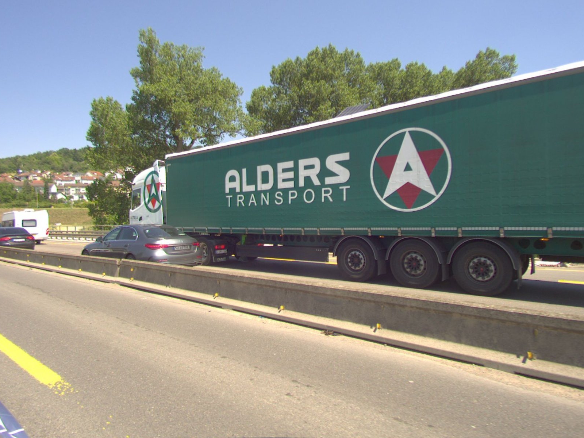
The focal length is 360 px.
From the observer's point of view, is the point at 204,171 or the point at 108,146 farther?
the point at 108,146

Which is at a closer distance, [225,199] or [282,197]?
[282,197]

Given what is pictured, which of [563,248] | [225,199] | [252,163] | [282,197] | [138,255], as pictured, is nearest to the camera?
[563,248]

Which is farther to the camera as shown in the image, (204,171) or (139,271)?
(204,171)

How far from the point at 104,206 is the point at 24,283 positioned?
42.1 meters

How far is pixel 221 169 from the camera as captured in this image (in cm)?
1166

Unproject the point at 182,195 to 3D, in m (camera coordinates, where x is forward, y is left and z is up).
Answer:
(13.01, 3.96, 0.82)

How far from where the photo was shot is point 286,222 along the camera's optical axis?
1002cm

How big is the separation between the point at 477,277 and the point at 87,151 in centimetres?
4618

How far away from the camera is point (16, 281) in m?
9.36

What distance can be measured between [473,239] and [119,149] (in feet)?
151

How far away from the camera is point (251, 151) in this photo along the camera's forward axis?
10763 millimetres

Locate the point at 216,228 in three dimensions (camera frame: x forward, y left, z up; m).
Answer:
(11.90, 2.50, -0.30)

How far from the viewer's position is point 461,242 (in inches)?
304

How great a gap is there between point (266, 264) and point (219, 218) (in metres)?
2.39

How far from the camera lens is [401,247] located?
28.1ft

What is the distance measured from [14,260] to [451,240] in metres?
15.4

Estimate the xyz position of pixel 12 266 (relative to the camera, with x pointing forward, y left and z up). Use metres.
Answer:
(13.19, 10.47, -1.72)

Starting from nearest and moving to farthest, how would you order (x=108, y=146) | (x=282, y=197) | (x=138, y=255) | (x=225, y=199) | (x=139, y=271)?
1. (x=139, y=271)
2. (x=138, y=255)
3. (x=282, y=197)
4. (x=225, y=199)
5. (x=108, y=146)

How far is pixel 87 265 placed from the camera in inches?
376

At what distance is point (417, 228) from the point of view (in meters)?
7.80

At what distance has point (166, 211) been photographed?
46.2ft

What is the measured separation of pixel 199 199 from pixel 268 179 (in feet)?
10.7
